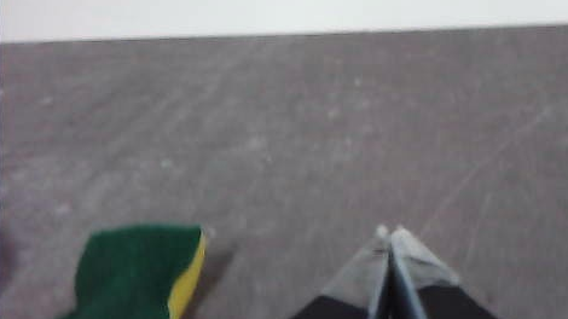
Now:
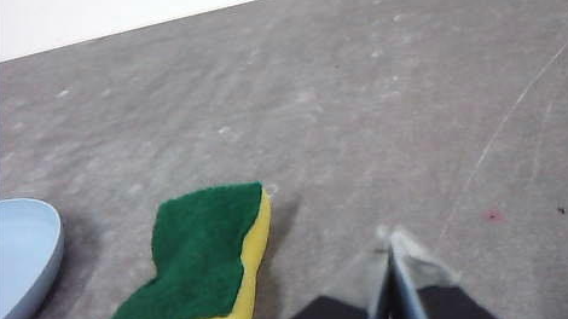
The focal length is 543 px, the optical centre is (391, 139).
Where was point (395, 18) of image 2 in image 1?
[356, 82]
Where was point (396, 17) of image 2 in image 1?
[357, 82]
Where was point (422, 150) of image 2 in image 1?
[365, 218]
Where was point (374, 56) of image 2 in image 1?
[330, 115]
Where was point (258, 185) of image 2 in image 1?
[198, 228]
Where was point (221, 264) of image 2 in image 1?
[148, 306]
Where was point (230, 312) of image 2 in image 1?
out of view
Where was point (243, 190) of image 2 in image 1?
[182, 232]
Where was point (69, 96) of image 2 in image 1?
[4, 97]
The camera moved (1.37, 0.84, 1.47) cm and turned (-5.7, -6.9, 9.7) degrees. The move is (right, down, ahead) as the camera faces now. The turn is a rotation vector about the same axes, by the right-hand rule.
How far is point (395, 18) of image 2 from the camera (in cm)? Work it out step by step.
Same point in image 1: (356, 82)
Lens distortion: small
Without the rotation = (356, 82) rotated by (5.7, 6.9, -9.7) degrees = (407, 28)
Shift in x = 407 − 395 = 12 px
Pixels from centre = 407 − 391 = 16 px
Depth = (focal length × move right − pixels from centre × move ahead) ÷ shift = (543 × 1.37 − 16 × 1.47) ÷ 12 = (743.91 − 23.52) ÷ 12 = 720.39 ÷ 12 = 60.0 cm
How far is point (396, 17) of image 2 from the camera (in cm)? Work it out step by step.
Same point in image 1: (357, 82)
Lens distortion: small
Without the rotation = (357, 82) rotated by (5.7, 6.9, -9.7) degrees = (408, 28)
Shift in x = 408 − 396 = 12 px
Pixels from centre = 408 − 391 = 17 px
Depth = (focal length × move right − pixels from centre × move ahead) ÷ shift = (543 × 1.37 − 17 × 1.47) ÷ 12 = (743.91 − 24.99) ÷ 12 = 718.92 ÷ 12 = 59.9 cm
